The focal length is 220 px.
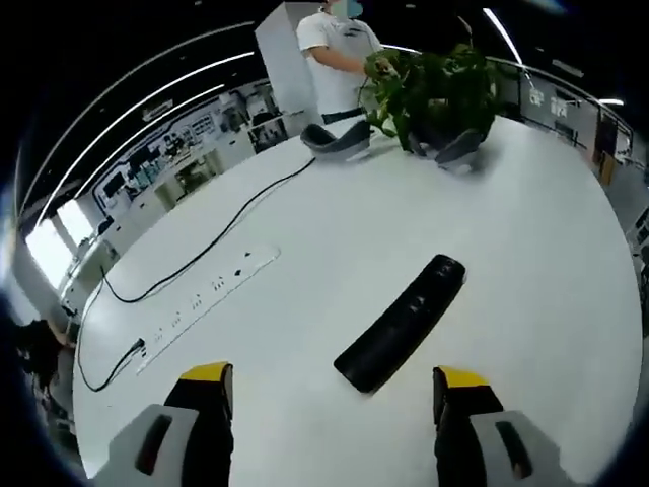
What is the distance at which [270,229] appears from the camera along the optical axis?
315mm

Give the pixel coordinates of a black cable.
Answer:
(209,248)

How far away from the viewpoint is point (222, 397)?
7.3 cm

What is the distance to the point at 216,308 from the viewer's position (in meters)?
0.229

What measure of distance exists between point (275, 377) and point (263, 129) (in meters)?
2.585

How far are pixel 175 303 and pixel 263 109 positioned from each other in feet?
9.540

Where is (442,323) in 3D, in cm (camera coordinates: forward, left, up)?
(16.5, -9.4, -5.4)

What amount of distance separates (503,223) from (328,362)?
277 mm

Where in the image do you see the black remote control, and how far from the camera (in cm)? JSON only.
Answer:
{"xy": [402, 321], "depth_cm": 16.3}

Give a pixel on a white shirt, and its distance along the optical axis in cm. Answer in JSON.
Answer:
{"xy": [336, 89], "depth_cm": 83.9}

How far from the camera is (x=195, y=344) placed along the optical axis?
0.198 meters

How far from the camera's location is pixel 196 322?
220mm

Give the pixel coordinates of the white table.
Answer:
[527,254]

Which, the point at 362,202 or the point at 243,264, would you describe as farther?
the point at 362,202

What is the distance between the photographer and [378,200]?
307 millimetres

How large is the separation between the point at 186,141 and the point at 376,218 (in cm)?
457.4

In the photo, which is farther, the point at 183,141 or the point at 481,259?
the point at 183,141

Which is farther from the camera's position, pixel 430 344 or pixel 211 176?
pixel 211 176

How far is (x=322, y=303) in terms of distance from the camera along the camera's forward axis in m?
0.207

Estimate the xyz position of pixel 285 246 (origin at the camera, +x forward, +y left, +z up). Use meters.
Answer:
(0.279, 0.066, 0.020)

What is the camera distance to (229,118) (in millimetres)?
2095

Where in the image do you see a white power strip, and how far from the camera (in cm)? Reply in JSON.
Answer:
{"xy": [209, 296], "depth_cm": 24.6}

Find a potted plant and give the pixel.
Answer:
(433, 86)
